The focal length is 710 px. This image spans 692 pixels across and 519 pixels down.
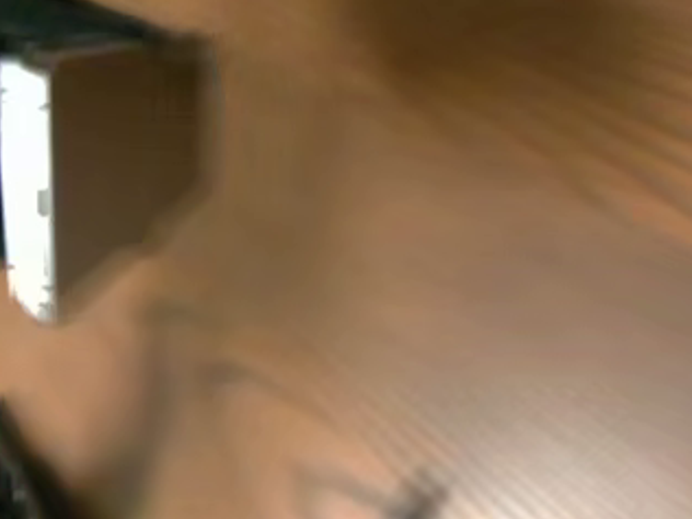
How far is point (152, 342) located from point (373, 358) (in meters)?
0.208

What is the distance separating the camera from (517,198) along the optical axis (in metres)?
0.373

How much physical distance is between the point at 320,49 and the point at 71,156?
296 millimetres

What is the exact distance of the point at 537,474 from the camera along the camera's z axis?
1.126 ft

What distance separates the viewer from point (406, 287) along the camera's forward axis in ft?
1.336

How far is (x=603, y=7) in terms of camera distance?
14.16 inches

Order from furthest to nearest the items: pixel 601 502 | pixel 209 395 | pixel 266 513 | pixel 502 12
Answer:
pixel 209 395
pixel 266 513
pixel 502 12
pixel 601 502

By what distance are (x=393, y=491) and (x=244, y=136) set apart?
10.55 inches

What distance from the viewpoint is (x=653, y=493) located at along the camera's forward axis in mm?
310

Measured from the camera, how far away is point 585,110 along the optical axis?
14.04 inches

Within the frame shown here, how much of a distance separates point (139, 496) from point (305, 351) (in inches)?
7.25

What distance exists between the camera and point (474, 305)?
1.240 ft

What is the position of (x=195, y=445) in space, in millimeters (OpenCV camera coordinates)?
(-102, 127, 494)

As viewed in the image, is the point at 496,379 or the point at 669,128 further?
the point at 496,379

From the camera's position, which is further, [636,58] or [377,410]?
[377,410]

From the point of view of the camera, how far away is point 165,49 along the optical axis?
258 mm

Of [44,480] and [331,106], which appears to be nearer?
[331,106]

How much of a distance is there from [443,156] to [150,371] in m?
0.281

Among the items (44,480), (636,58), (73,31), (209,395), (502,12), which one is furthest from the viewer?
(44,480)

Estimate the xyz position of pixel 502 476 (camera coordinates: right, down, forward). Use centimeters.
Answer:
(7.6, 10.5, 35.4)

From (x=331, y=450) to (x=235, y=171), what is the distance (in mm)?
212

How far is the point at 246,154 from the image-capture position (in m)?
0.513

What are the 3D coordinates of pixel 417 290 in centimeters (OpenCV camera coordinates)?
(4.0, 1.7, 40.3)
